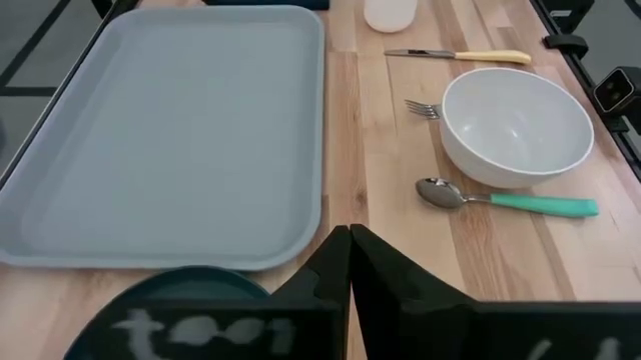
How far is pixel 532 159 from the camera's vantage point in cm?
38.3

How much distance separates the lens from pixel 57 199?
0.369 meters

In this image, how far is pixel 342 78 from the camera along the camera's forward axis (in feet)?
1.562

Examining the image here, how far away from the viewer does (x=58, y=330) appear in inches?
11.59

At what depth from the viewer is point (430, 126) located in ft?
1.393

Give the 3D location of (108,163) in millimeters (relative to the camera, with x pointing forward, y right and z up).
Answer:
(396, -263, 24)

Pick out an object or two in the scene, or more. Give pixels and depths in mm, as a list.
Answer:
- teal-handled spoon (506, 200): 354 mm

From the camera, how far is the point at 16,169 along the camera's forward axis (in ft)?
1.214

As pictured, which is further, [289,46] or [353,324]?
[289,46]

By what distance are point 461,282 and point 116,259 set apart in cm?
33.7

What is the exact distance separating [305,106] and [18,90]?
1956 millimetres

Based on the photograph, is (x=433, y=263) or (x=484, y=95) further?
(x=484, y=95)

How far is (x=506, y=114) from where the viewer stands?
39.6 centimetres

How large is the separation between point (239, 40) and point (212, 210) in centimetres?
30.9

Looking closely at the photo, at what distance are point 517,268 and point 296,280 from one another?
0.334 metres

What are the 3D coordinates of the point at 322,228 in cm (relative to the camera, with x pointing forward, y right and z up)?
(35.1, -0.1, -4.9)

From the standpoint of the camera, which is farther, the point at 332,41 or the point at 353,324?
the point at 332,41

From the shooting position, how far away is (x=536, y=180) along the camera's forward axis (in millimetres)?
311
